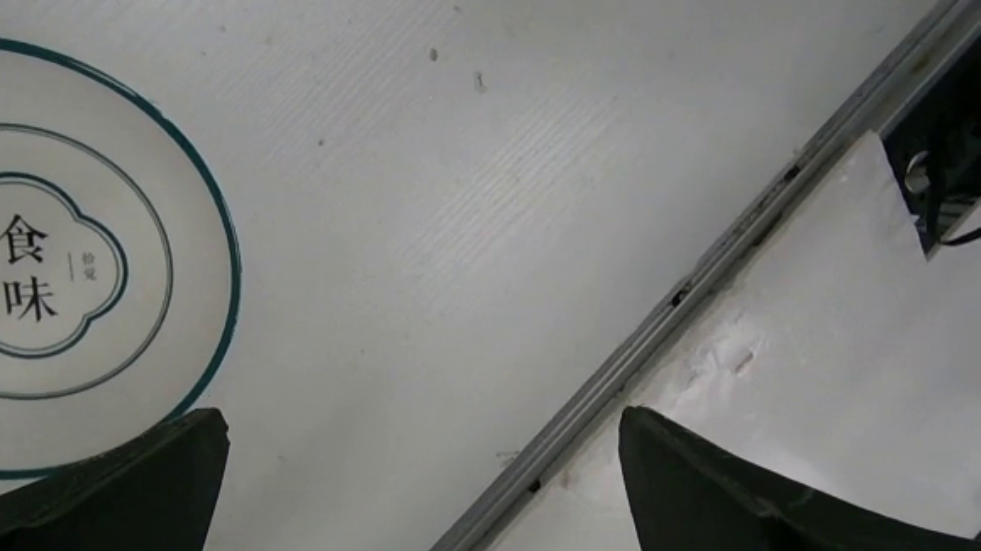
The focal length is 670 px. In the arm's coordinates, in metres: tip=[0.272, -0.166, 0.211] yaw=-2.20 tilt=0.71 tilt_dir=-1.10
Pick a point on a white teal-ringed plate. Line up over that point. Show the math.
White teal-ringed plate: pixel (34, 258)
Spot straight below the gripper: (287, 283)
Offset right in the picture ≈ -0.106 m
Offset up in the picture ≈ 0.020 m
Picture right, in the arm's axes = (cos(yaw), sin(yaw)) = (cos(-2.20), sin(-2.20)) = (-0.589, -0.808)
Picture up, in the arm's axes = (-sin(yaw), cos(yaw)) = (0.808, -0.589)
Move = offset right · picture right + offset up · picture up = -0.106 · (-0.589, -0.808) + 0.020 · (0.808, -0.589) = (0.079, 0.074) m
New position = tip + move = (0.272, -0.166) + (0.079, 0.074) = (0.351, -0.092) m
Distance to move = √(0.079² + 0.074²) = 0.108 m
Lined up before the move (within 0.02 m)? 0.108 ≥ 0.02, so no
